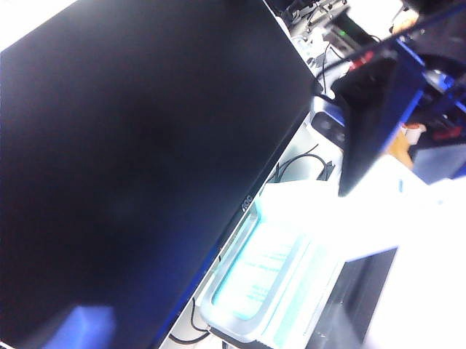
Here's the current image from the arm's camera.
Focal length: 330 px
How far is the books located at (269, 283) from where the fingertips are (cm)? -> 37.0
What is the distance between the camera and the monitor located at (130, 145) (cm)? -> 37.5
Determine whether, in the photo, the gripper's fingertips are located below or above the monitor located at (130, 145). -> below
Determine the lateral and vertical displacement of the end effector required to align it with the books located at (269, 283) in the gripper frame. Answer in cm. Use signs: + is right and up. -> (4.8, -26.5)
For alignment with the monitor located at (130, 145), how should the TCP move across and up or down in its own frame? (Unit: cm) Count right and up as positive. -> (-11.6, -7.2)
